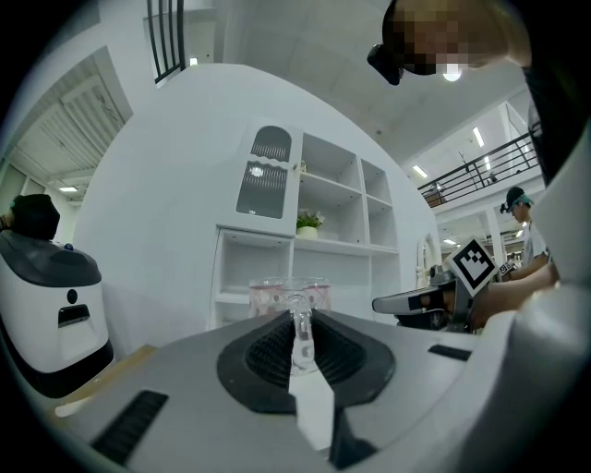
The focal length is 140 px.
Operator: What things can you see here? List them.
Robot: Gripper, clear pinkish item, shelves, potted plant, people, railings, black-and-white marker, white and grey machine
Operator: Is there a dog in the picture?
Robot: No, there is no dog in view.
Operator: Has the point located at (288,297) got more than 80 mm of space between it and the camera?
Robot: yep
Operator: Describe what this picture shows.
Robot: A wide-angle view from a gripper shows a clear, pinkish item in front of white shelves, with people nearby and railings in a bright indoor space.
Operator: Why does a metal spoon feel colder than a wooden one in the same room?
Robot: Metal conducts heat away from your hand faster than wood does.
